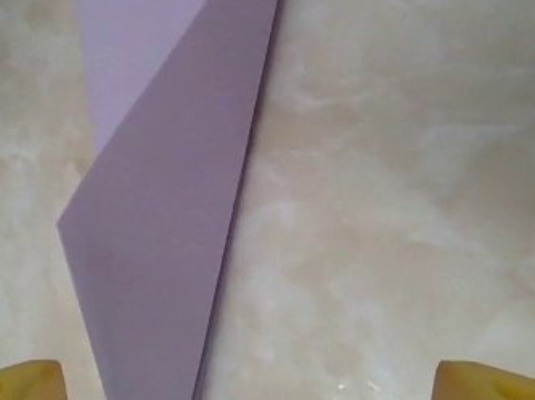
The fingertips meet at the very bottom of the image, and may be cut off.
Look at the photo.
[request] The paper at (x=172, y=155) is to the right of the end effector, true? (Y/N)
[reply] N
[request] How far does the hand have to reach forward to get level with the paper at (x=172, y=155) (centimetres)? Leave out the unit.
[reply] 9.1
